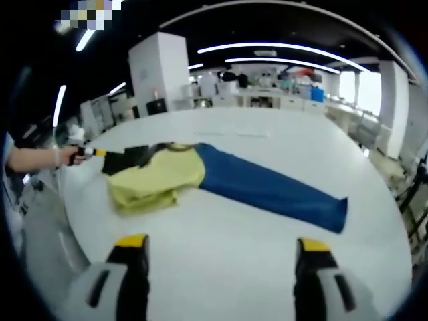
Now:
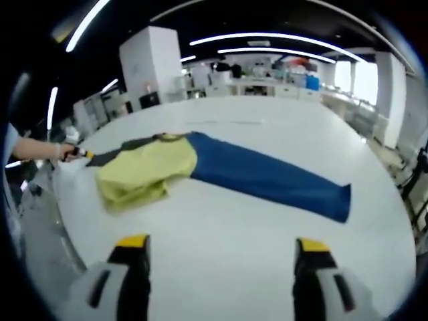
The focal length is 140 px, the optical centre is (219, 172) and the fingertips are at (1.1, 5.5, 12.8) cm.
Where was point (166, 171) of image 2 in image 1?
[176, 181]
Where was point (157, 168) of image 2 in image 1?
[167, 178]
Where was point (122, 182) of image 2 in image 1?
[134, 188]
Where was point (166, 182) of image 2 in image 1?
[176, 191]
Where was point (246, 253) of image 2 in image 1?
[249, 260]
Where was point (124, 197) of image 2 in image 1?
[134, 202]
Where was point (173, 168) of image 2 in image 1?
[182, 178]
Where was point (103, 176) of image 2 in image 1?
[115, 182]
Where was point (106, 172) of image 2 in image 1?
[118, 178]
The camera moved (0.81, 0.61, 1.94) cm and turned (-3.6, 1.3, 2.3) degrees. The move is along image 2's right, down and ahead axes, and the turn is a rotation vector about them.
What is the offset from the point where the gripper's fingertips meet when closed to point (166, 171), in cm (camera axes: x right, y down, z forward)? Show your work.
In image 1: (176, 181)
Lens distortion: small
With the camera's turn undone = (176, 181) rotated by (3.6, -1.3, -2.3) degrees = (173, 174)
Disparity in x = 173 - 166 = 7 px, too small to triangulate
Depth: about 27.2 cm
Right of the camera: about -10.8 cm
Down from the camera: about -0.1 cm
From the fingertips = (right, down, depth) - fingertips = (-10.8, -0.1, 27.2) - (1.1, 5.5, 12.8) = (-11.9, -5.6, 14.4) cm
Between the fingers? no
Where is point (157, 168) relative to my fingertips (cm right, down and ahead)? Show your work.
In image 1: (167, 178)
Lens distortion: small
With the camera's turn undone = (167, 178) rotated by (3.6, -1.3, -2.3) degrees = (164, 171)
Disparity in x = 164 - 157 = 7 px, too small to triangulate
Depth: about 30.2 cm
Right of the camera: about -14.4 cm
Down from the camera: about -0.7 cm
From the fingertips = (right, down, depth) - fingertips = (-14.4, -0.7, 30.2) - (1.1, 5.5, 12.8) = (-15.5, -6.2, 17.4) cm
Between the fingers? no
